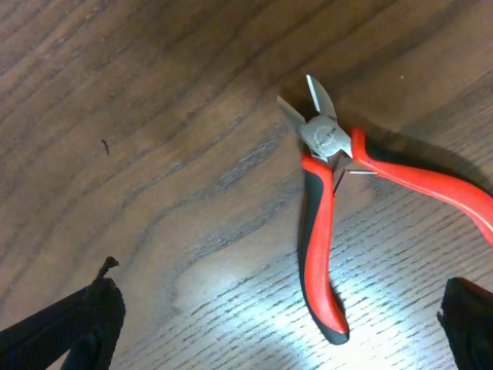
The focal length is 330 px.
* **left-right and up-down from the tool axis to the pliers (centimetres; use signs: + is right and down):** 5.5, -2.2
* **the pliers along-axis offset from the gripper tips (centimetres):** 3.8
